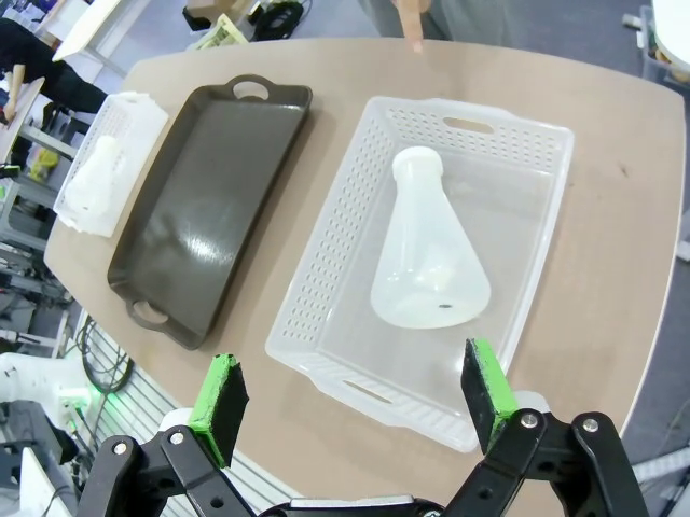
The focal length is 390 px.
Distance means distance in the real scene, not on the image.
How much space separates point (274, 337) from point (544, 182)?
0.316 metres

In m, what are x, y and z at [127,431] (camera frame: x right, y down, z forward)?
(-0.483, 0.363, 0.716)

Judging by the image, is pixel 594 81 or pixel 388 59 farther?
pixel 388 59

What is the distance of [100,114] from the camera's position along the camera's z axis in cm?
70.4

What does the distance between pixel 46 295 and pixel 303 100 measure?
2.623m

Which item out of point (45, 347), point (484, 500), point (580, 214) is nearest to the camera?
point (484, 500)

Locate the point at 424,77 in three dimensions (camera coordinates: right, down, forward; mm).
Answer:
(101, -246, 459)

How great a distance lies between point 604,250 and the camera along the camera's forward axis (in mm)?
325

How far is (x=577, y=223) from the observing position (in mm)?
343

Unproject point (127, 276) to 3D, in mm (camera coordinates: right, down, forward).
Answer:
(-376, 16, 600)

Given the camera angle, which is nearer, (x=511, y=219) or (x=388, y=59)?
(x=511, y=219)

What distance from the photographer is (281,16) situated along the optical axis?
6.267 ft

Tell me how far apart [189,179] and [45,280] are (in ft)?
7.959

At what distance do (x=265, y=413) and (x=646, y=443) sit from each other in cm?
119.0

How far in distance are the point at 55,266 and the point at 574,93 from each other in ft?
3.490

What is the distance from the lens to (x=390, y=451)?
0.367 m

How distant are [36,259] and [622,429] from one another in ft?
10.465

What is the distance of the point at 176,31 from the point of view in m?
2.653

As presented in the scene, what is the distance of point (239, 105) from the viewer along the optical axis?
58.6cm

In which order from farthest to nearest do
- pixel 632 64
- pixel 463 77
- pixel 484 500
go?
pixel 632 64, pixel 463 77, pixel 484 500

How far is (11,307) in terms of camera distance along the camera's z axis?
2.406 m

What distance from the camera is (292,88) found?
51.2 centimetres

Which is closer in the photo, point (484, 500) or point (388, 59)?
point (484, 500)
